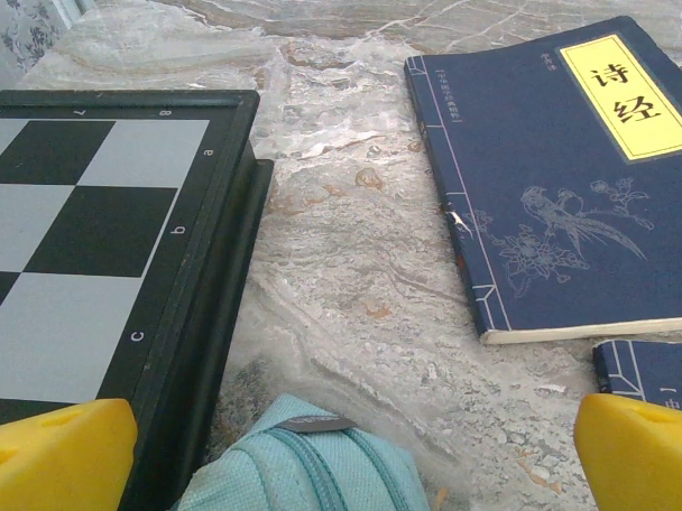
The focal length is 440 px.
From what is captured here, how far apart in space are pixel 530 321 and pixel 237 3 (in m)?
0.329

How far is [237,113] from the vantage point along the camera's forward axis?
188mm

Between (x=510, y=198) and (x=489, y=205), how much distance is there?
10mm

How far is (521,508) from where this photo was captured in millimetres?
129

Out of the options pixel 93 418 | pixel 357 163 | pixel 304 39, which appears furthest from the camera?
pixel 304 39

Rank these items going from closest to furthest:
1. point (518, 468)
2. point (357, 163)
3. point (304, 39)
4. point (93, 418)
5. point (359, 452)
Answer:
point (93, 418) < point (359, 452) < point (518, 468) < point (357, 163) < point (304, 39)

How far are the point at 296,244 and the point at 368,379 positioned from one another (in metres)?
0.069

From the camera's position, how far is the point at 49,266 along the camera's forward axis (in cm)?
14.1

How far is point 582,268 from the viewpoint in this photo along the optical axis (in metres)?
0.168

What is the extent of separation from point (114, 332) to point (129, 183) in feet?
0.207

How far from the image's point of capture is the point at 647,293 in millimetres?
159

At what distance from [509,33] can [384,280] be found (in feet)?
0.736

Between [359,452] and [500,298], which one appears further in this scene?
[500,298]

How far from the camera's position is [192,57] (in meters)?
0.299

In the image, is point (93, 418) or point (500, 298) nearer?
point (93, 418)

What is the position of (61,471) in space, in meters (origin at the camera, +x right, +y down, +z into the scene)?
(-0.046, 0.036, 0.072)

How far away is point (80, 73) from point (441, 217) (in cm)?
26.2

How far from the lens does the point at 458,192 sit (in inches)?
7.81

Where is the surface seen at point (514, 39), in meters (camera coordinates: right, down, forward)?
(0.117, -0.146, 0.294)

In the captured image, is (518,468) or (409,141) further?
(409,141)

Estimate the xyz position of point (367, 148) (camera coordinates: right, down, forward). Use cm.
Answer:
(1.4, -5.6, 23.2)

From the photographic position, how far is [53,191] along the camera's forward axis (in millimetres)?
163

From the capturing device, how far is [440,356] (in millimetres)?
160
